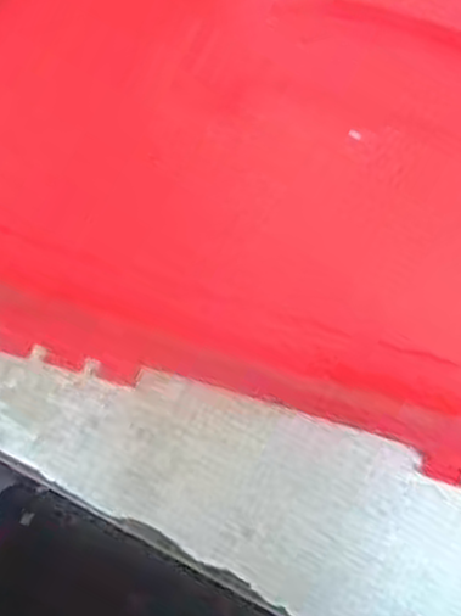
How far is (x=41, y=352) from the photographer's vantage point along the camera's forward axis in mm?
450

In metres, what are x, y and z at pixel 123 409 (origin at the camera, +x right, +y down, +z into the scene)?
(-0.047, 0.045, 0.442)

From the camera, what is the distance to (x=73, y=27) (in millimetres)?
389

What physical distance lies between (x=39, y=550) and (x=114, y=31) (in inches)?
12.09

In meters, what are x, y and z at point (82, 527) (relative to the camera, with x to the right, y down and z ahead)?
(-0.082, 0.122, 0.558)

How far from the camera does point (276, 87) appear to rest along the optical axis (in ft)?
1.261

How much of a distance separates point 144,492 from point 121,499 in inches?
0.41

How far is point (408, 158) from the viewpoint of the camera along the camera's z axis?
380 mm

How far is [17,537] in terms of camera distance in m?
0.582

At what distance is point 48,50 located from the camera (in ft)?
1.294

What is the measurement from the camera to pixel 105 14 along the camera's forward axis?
0.386 m

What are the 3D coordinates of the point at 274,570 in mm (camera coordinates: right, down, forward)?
(19, 112, 420)

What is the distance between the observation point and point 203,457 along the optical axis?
0.433 m

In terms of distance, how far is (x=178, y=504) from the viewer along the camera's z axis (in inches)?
16.99
